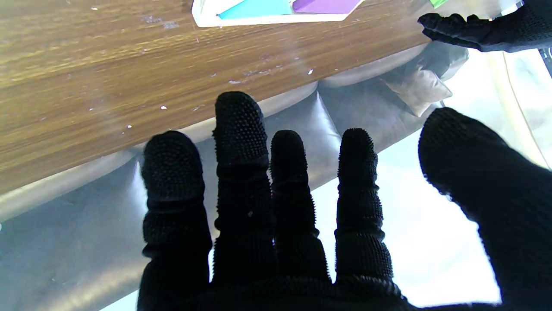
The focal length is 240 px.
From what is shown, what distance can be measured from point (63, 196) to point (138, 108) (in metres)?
0.25

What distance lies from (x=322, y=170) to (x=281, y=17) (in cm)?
36.8

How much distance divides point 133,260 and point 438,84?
0.86 meters

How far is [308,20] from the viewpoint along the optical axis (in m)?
0.22

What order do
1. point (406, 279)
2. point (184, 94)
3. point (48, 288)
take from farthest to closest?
1. point (406, 279)
2. point (48, 288)
3. point (184, 94)

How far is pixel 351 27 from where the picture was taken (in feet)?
1.01

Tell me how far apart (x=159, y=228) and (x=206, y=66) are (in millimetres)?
198

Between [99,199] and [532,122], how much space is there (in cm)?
131.5

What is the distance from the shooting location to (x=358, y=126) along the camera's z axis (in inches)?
22.43

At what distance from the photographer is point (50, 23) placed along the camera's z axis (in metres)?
0.12

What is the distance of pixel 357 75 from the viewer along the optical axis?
57.9cm

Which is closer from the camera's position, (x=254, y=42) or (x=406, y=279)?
(x=254, y=42)

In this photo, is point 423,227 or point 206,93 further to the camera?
point 423,227

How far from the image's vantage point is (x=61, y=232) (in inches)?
14.11

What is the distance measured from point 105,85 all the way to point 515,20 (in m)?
0.43

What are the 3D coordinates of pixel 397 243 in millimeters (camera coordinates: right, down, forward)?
(281, 219, 571)

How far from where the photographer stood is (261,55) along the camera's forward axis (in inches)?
10.62

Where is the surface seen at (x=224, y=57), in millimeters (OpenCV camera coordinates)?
(-58, -96, 236)

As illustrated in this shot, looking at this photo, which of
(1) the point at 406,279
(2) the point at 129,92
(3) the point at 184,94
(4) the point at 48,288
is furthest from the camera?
(1) the point at 406,279

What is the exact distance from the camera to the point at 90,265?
0.36 m

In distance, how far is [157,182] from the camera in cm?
7.6

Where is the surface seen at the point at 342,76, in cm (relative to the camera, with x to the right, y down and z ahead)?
(14.4, -18.1, 55.6)
